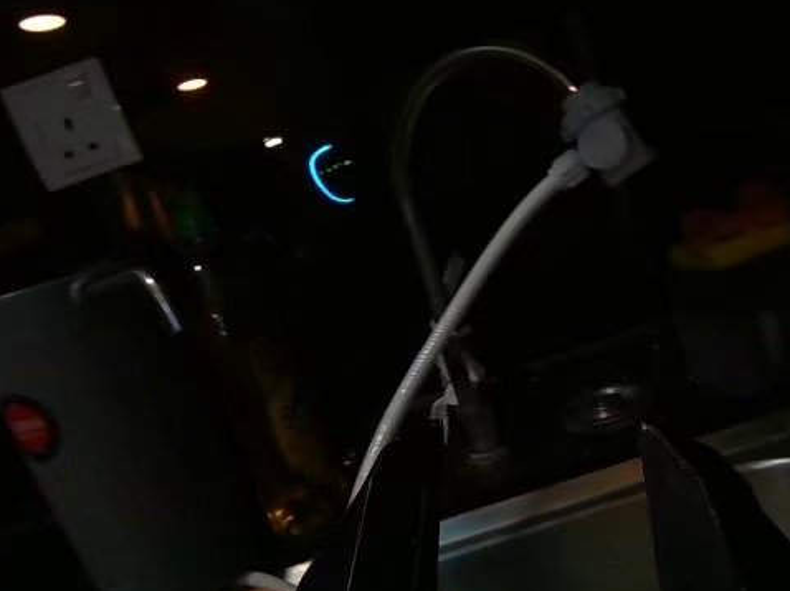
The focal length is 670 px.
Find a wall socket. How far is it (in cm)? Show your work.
Pixel: (73, 124)
Edges: (23, 147), (118, 104)
Size in the image = √((118 − 23)² + (147 − 104)²) = 104 px
Real size ≈ 7.9 cm
Distance = focal length × real size ÷ size in the image = 670 × 7.9 ÷ 104 = 50.9 cm
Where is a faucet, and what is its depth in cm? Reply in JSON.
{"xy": [404, 195], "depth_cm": 46.5}
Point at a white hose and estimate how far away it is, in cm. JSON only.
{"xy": [471, 283], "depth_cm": 39.1}
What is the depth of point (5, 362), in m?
0.39
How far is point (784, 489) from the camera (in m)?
0.45
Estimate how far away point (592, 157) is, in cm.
36.7
